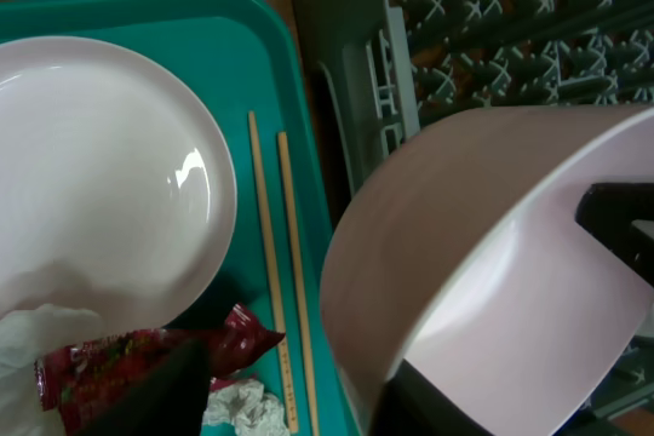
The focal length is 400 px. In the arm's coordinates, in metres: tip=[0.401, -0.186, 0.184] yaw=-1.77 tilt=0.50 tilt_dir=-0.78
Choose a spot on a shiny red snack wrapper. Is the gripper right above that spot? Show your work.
Shiny red snack wrapper: pixel (87, 373)
Where the gripper would land: (210, 258)
Gap right in the image ≈ -0.069 m
Gap up in the image ≈ -0.057 m
Image right, in the arm's axes = (cos(yaw), sin(yaw)) = (cos(-1.77), sin(-1.77)) = (-0.198, -0.980)
Image up, in the arm's axes = (-sin(yaw), cos(yaw)) = (0.980, -0.198)
Move = gap right * image right + gap up * image up = -0.069 * (-0.198, -0.980) + (-0.057) * (0.980, -0.198) = (-0.042, 0.079) m
Target = tip + move = (0.401, -0.186) + (-0.042, 0.079) = (0.359, -0.107) m
Length of the move = sqrt((-0.042)^2 + 0.079^2) = 0.089 m
Lined up (within 0.02 m)? 0.089 >= 0.02, so no
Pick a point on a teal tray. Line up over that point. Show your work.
Teal tray: pixel (217, 40)
Where the gripper would land: (210, 258)
Gap right in the image ≈ 0.005 m
Gap up in the image ≈ 0.147 m
Image right, in the arm's axes = (cos(yaw), sin(yaw)) = (cos(-1.77), sin(-1.77)) = (-0.198, -0.980)
Image up, in the arm's axes = (-sin(yaw), cos(yaw)) = (0.980, -0.198)
Move = gap right * image right + gap up * image up = 0.005 * (-0.198, -0.980) + 0.147 * (0.980, -0.198) = (0.143, -0.034) m
Target = tip + move = (0.401, -0.186) + (0.143, -0.034) = (0.544, -0.220) m
Length of the move = sqrt(0.143^2 + (-0.034)^2) = 0.147 m
Lined up before the move (within 0.02 m)? 0.147 >= 0.02, so no
